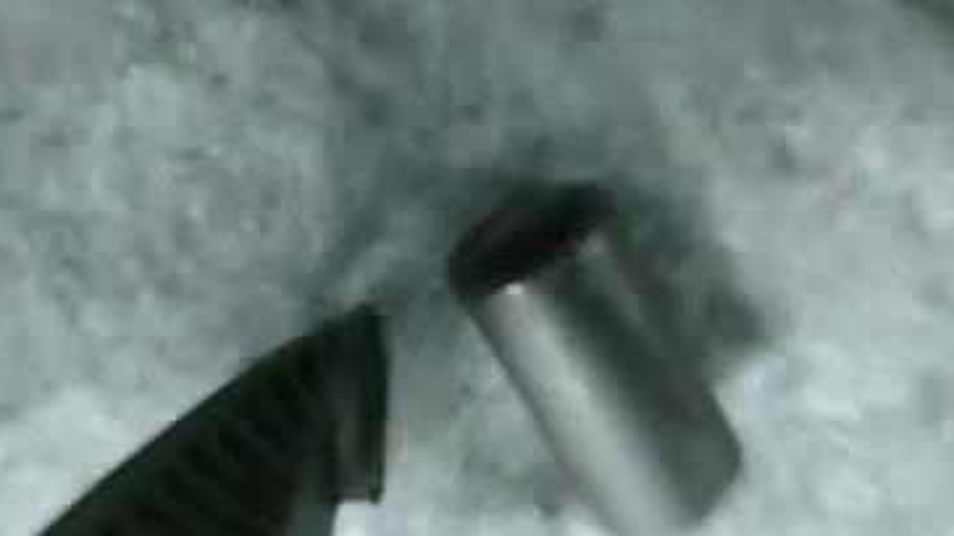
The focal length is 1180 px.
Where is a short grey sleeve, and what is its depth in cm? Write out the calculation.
Position in the image: (595, 371)
Edges: (504, 201), (696, 521)
Size in pixels = sqrt((696 - 504)^2 + (521 - 201)^2) = 373 px
Real size ≈ 3.8 cm
Distance = focal length * real size / size in pixels = 1180 * 3.8 / 373 = 12.0 cm
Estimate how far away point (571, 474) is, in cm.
12.3
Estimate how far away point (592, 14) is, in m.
0.116
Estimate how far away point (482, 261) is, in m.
0.116
